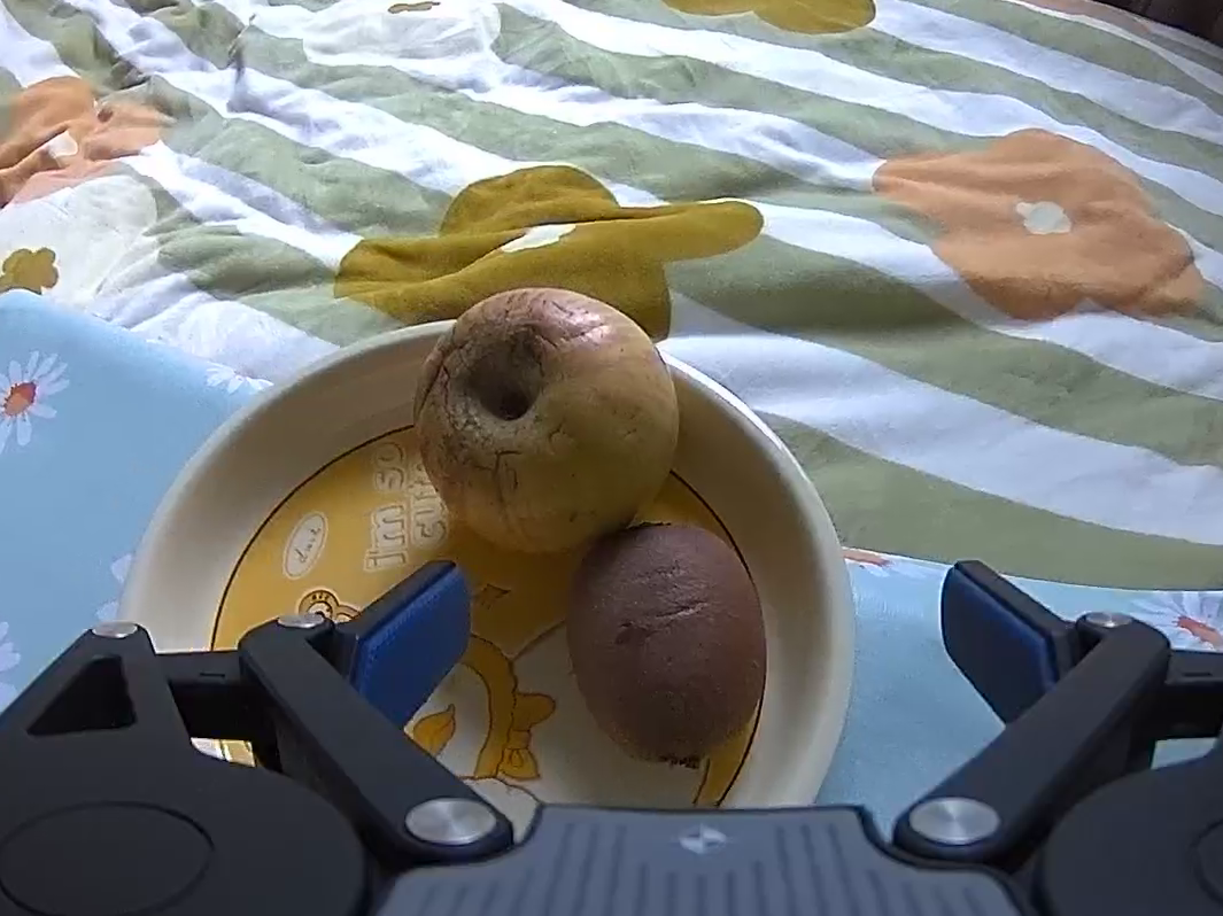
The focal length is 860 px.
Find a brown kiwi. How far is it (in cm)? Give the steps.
Location: (666, 626)
Edge pixels: (569, 643), (765, 643)
Size in pixels = 765 - 569 = 196 px
True size: about 4.8 cm
Distance from the camera = focal length * true size / size in pixels = 860 * 4.8 / 196 = 21.1 cm
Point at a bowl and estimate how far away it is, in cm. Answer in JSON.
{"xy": [309, 506], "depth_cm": 24.9}
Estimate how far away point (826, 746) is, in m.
0.183
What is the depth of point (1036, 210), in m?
0.667
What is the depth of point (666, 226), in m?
0.601
